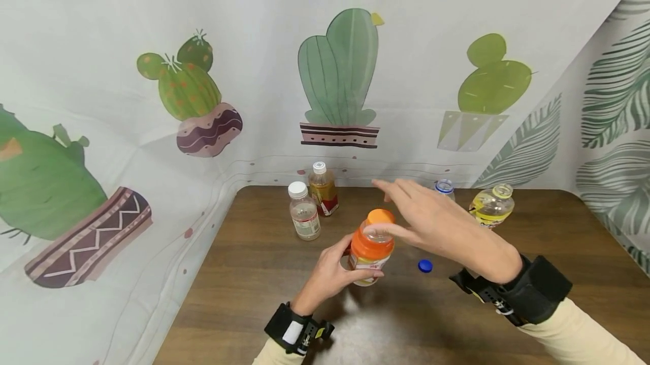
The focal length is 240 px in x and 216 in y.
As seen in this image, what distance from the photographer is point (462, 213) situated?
28.4cm

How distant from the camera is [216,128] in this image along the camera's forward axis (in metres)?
0.56

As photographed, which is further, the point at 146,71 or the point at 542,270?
the point at 146,71

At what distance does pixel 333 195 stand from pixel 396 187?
12.99 inches

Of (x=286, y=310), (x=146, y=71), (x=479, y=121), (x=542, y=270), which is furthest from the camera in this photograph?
(x=479, y=121)

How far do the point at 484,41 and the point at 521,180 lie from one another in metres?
0.47

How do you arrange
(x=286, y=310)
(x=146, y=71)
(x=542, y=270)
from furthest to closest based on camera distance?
(x=146, y=71)
(x=286, y=310)
(x=542, y=270)

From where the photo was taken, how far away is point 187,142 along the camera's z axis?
1.727 ft

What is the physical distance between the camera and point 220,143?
1.965 ft

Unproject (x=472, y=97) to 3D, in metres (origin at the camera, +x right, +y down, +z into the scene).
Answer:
(0.285, -0.189, 0.485)

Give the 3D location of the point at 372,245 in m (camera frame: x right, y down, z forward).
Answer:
(0.065, 0.107, 0.372)

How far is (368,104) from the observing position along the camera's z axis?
520 millimetres

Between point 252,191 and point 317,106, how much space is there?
386 millimetres

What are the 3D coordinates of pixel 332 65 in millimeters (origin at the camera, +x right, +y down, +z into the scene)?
(5, -249, 461)

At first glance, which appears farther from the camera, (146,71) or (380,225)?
(146,71)

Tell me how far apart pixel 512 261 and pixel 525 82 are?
1.273 feet

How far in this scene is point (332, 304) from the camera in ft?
1.70

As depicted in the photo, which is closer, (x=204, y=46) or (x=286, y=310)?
(x=286, y=310)

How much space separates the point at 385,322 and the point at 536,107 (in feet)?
1.87

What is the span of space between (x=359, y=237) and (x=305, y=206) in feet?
0.69

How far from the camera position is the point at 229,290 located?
1.802ft

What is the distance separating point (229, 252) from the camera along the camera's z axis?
2.017ft

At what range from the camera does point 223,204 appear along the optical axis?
0.69 metres
